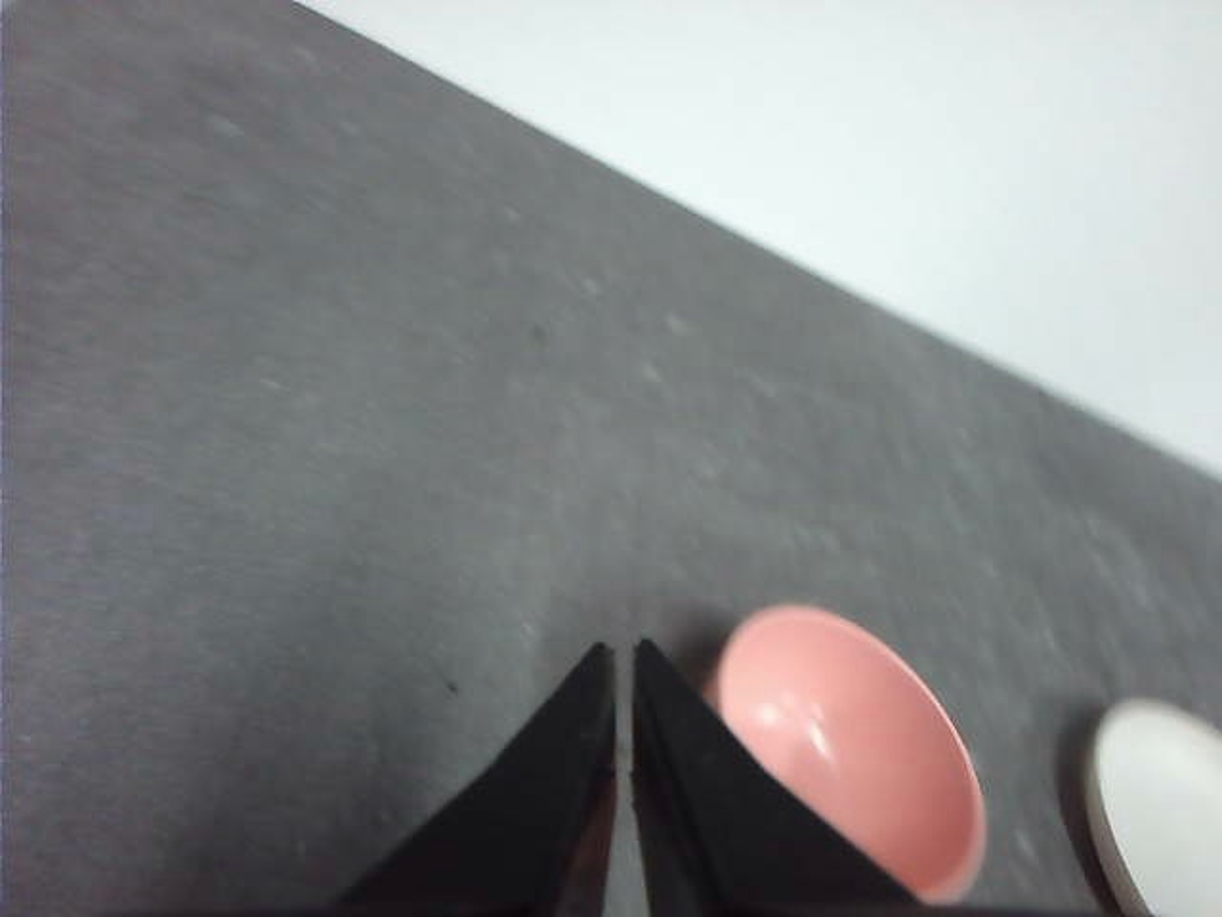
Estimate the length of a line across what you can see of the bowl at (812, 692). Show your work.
Physical span ≈ 12.0 cm
Edges: (736, 633), (984, 840)
Span in the image = √((984 - 736)² + (840 - 633)²) = 323 px
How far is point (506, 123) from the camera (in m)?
0.68
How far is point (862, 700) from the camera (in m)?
0.38
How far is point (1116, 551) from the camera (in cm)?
69.3
